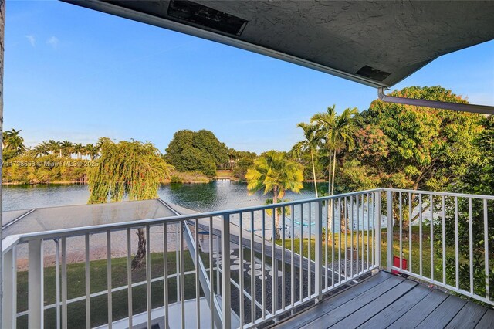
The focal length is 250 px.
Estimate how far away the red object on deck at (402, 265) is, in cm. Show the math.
Opposite edges: (398, 256), (398, 274)
Physical size ≈ 20.4 cm
Size in the image = 274 - 256 = 18 px
Depth = focal length · physical size / size in the image = 250 · 20.4 / 18 = 283.3 cm
